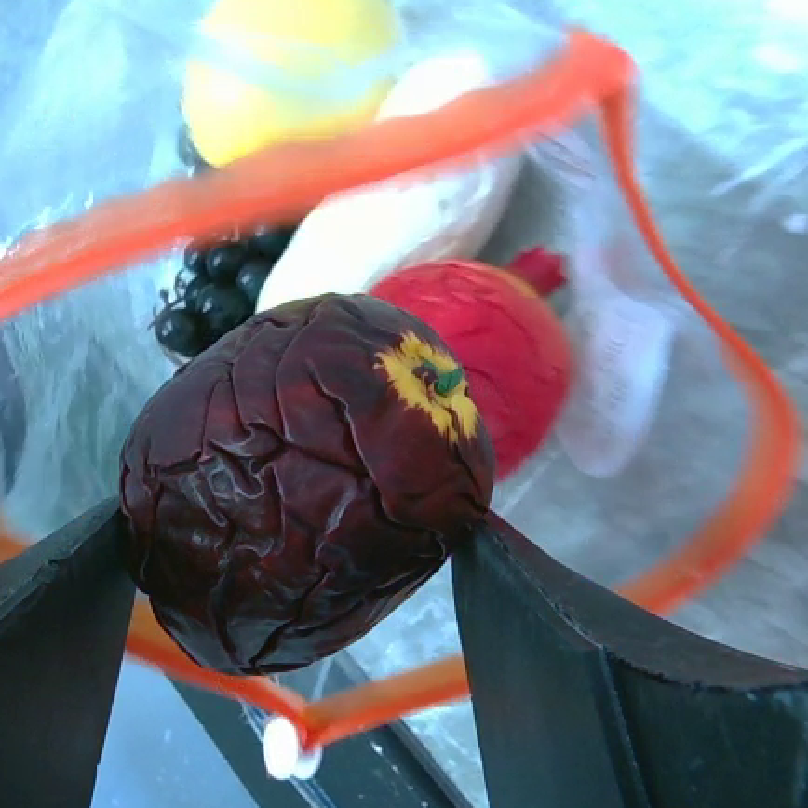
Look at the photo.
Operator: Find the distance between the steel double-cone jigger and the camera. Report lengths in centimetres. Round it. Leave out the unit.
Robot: not in the image
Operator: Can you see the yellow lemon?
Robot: yes
